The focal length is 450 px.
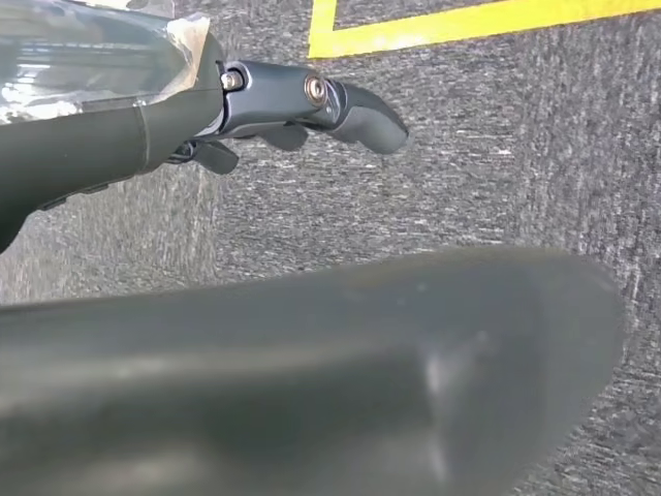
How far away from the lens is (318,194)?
1.688 feet

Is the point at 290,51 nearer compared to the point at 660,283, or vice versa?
the point at 660,283

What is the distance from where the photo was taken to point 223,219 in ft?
1.880

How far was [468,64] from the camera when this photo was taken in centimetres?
44.9

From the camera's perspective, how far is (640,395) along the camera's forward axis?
0.378 metres

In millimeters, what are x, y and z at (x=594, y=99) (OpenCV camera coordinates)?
(225, -127, 402)

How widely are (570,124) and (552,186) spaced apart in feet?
0.182

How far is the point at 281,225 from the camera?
535 mm

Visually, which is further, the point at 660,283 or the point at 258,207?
the point at 258,207

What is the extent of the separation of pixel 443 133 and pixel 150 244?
42.6cm

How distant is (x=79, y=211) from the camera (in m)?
0.706

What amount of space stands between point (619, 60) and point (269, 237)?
377mm

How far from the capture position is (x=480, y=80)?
1.455 feet

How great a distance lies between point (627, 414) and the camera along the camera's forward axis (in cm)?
38.1

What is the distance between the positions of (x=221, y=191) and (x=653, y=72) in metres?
0.453

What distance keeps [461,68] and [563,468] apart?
0.376 m

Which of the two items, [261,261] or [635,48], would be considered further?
[261,261]

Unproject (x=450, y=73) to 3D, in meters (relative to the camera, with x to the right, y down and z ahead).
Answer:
(0.118, -0.173, 0.456)

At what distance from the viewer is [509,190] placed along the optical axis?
1.402ft

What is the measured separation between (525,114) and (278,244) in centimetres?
29.0

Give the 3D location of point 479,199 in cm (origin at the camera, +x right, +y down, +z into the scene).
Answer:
(14.1, -4.6, 43.9)
